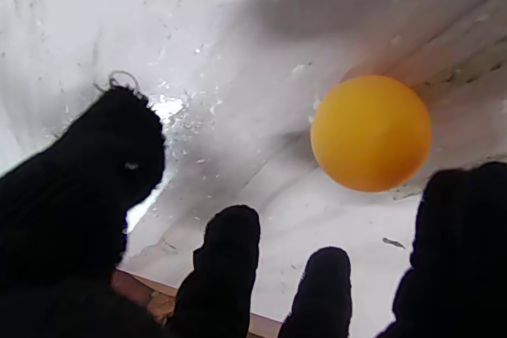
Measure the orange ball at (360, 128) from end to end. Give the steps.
Physical size ≈ 3.9 cm
Opposite edges: (318, 107), (425, 160)
Size in the image = sqrt((425 - 318)^2 + (160 - 107)^2) = 119 px
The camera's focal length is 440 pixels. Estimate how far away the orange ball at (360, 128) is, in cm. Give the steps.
Depth = focal length * physical size / size in the image = 440 * 3.9 / 119 = 14.4 cm
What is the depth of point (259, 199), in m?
0.273
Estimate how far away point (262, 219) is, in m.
0.295
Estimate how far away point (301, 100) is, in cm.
18.2
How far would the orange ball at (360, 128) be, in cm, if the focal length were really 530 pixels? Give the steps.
Depth = focal length * physical size / size in the image = 530 * 3.9 / 119 = 17.4 cm
